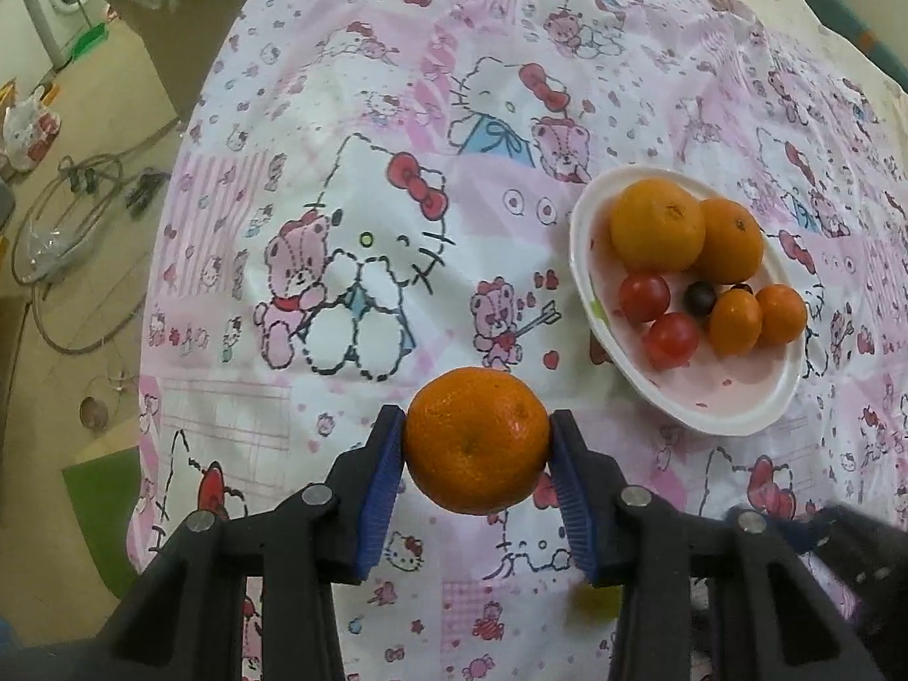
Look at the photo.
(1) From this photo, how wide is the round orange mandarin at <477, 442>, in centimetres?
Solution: 4.0 cm
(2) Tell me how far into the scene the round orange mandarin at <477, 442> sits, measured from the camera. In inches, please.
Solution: 4.0 in
